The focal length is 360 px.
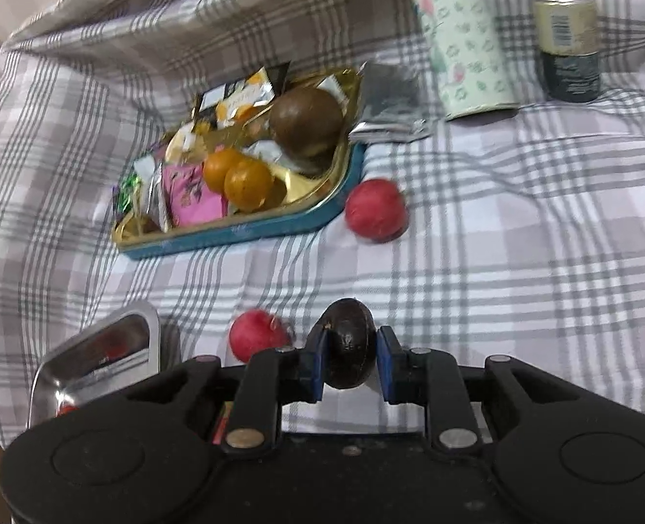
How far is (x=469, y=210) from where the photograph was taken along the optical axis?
8.75 inches

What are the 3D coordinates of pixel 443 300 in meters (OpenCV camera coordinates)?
(0.070, 0.023, 0.201)

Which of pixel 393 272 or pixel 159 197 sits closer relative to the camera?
pixel 393 272

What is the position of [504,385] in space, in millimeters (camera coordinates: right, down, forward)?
(41, 29, 73)

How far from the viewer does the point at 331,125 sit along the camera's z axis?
270 mm

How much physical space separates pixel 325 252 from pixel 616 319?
193 mm

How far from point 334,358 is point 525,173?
7.17 inches

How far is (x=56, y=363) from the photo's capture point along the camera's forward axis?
1.016ft

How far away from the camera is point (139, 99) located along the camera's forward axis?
433 mm

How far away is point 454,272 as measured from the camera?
207 millimetres

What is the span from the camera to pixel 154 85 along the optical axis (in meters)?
0.424

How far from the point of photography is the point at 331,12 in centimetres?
32.7

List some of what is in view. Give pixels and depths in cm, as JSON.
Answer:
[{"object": "small dark brown wrinkled fruit", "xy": [348, 350], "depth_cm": 13.2}]

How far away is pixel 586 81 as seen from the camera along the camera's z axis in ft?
0.683

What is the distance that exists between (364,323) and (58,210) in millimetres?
438

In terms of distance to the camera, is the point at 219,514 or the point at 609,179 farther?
the point at 609,179

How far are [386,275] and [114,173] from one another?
40.0 centimetres

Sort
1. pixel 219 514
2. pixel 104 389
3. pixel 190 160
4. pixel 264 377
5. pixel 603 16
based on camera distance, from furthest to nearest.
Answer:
pixel 190 160 > pixel 104 389 > pixel 603 16 > pixel 264 377 > pixel 219 514
